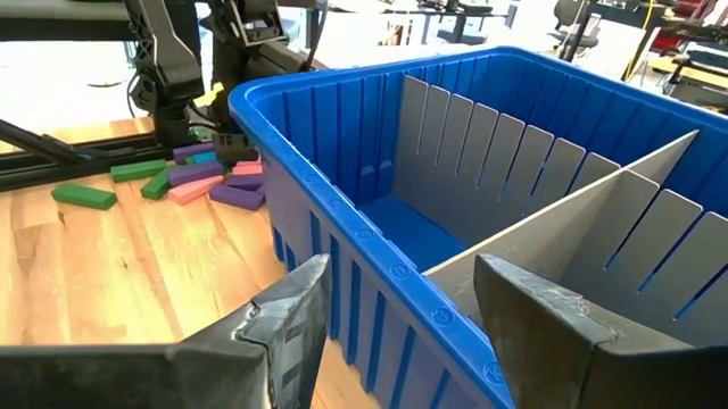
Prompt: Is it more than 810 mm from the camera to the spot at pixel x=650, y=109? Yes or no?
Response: No.

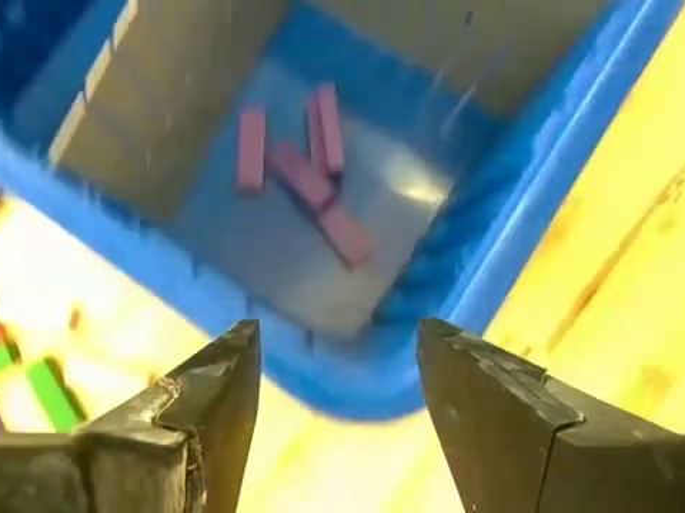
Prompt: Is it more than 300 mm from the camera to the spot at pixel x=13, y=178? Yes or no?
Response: No.

